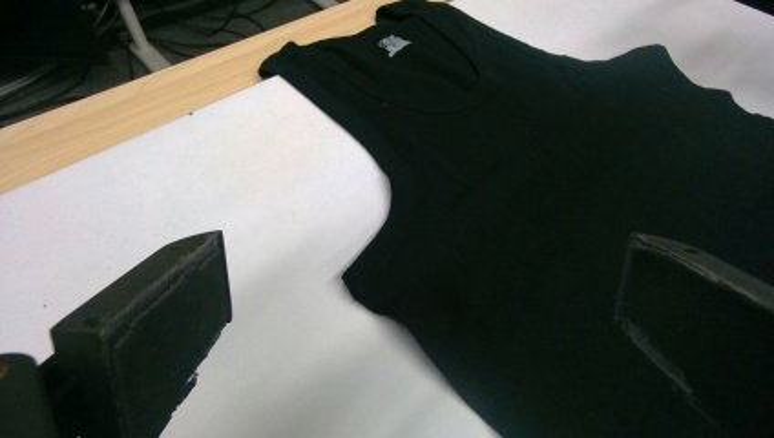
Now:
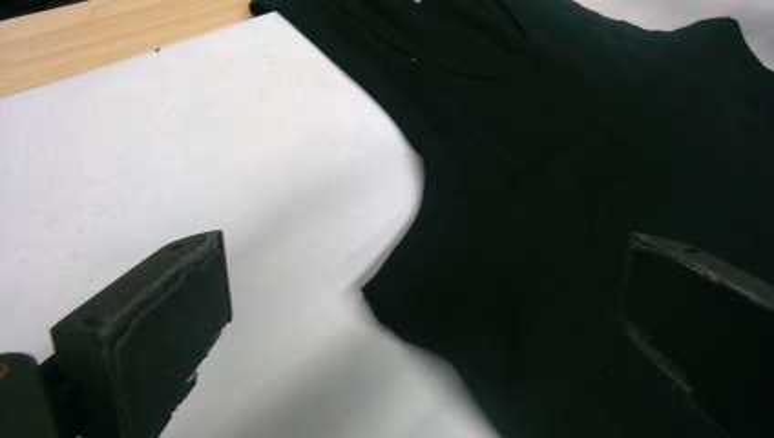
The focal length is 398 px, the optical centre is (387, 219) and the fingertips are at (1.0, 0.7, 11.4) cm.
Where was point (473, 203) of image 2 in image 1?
[429, 212]
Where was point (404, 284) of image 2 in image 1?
[373, 272]
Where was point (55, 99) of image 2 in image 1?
[121, 156]
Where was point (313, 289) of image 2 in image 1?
[306, 280]
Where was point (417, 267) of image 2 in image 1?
[383, 260]
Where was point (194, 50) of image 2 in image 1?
[217, 111]
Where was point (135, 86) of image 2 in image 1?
[177, 142]
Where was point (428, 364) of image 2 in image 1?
[392, 330]
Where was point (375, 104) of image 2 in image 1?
[355, 142]
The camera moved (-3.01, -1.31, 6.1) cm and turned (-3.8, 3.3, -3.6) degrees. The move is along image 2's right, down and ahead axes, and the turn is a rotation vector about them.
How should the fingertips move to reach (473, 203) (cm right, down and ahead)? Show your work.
In image 1: (429, 212)
Lens distortion: small
With the camera's turn undone = (429, 212) rotated by (3.8, -3.3, 3.6) degrees = (407, 188)
Disparity in x = 407 - 473 = -66 px
Pixels from centre = 407 - 387 = 20 px
Depth = (focal length · move right - pixels from centre · move ahead) / disparity = (398 · (-3.01) - 20 · 6.1) / (-66) = (-1197.98 - 122) / (-66) = -1319.98 / (-66) = 20.0 cm
Right of the camera = (x - centre x) · depth / focal length = (473 - 387) · 20.0 / 398 = 4.3 cm
Down from the camera = (y - centre y) · depth / focal length = (203 - 219) · 20.0 / 398 = -0.8 cm
Offset = (right, down, depth) - fingertips = (4.3, -0.8, 20.0) - (1.0, 0.7, 11.4) = (3.3, -1.5, 8.6) cm
If I closed now, would that point be between the fingertips? no
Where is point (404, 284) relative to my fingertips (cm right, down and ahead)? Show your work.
In image 1: (373, 272)
Lens distortion: small
With the camera's turn undone = (373, 272) rotated by (3.8, -3.3, 3.6) degrees = (348, 244)
Disparity in x = 348 - 404 = -56 px
Pixels from centre = 348 - 387 = -39 px
Depth = (focal length · move right - pixels from centre · move ahead) / disparity = (398 · (-3.01) - (-39) · 6.1) / (-56) = (-1197.98 - (-237.9)) / (-56) = -960.08 / (-56) = 17.1 cm
Right of the camera = (x - centre x) · depth / focal length = (404 - 387) · 17.1 / 398 = 0.7 cm
Down from the camera = (y - centre y) · depth / focal length = (284 - 219) · 17.1 / 398 = 2.8 cm
Offset = (right, down, depth) - fingertips = (0.7, 2.8, 17.1) - (1.0, 0.7, 11.4) = (-0.3, 2.1, 5.7) cm
If I closed now, would that point be between the fingertips? no
